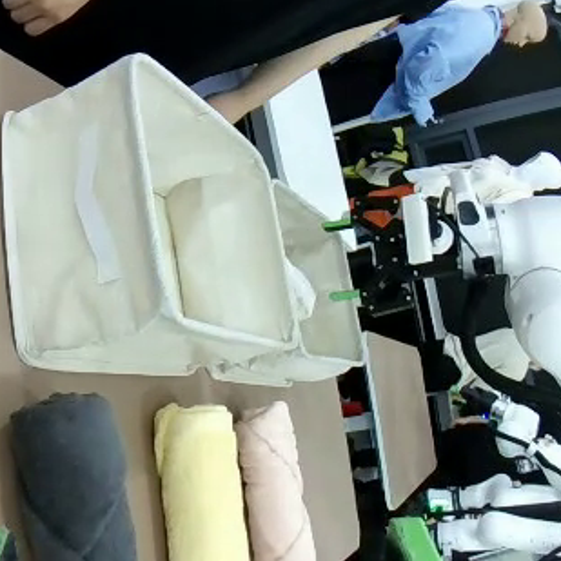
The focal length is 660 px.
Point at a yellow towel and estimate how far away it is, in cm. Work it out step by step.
Position in the image: (196, 451)
Endpoints: (165, 521), (243, 514)
Apparent span = √((243 − 165)² + (521 − 514)²) = 78 px
Actual span ≈ 7.3 cm
Distance = focal length × actual span / apparent span = 660 × 7.3 / 78 = 61.8 cm
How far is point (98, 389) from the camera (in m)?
0.567
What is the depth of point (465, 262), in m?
0.719
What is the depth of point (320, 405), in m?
1.121
